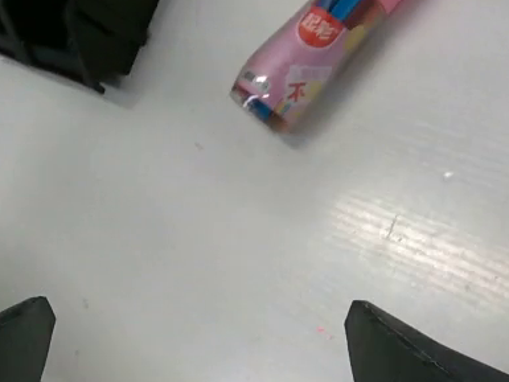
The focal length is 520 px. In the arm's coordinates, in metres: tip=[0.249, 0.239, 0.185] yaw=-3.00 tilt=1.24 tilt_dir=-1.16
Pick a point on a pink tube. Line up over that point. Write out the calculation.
Pink tube: pixel (327, 25)
Going straight down, the gripper lands at: (395, 349)
Offset right in the picture ≈ -0.006 m
Offset up in the picture ≈ 0.177 m
Picture right, in the arm's axes = (cos(yaw), sin(yaw)) = (cos(-3.00), sin(-3.00)) = (-0.990, -0.141)
Picture up, in the arm's axes = (-sin(yaw), cos(yaw)) = (0.141, -0.990)
Move = offset right * picture right + offset up * picture up = -0.006 * (-0.990, -0.141) + 0.177 * (0.141, -0.990) = (0.031, -0.174) m
New position = tip + move = (0.249, 0.239) + (0.031, -0.174) = (0.280, 0.065) m
Length of the move = sqrt(0.031^2 + (-0.174)^2) = 0.177 m
Already lined up (within 0.02 m)? 0.177 >= 0.02, so no
